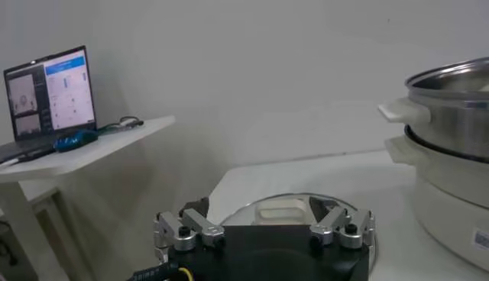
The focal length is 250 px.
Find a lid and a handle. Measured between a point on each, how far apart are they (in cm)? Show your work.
Lid: pixel (291, 208), depth ≈ 39.5 cm
Handle: pixel (401, 111), depth ≈ 32.0 cm
Difference in the image plane ≈ 19.3 cm
Depth difference = 39.5 - 32.0 = 7.5 cm
Straight-line distance = √(difference in the image plane² + depth difference²) = √(19.3² + 7.5²) = 20.7 cm
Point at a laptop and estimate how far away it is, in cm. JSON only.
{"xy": [48, 84], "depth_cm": 79.8}
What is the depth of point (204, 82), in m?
0.748
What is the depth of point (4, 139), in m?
1.026
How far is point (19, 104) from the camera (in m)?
0.849
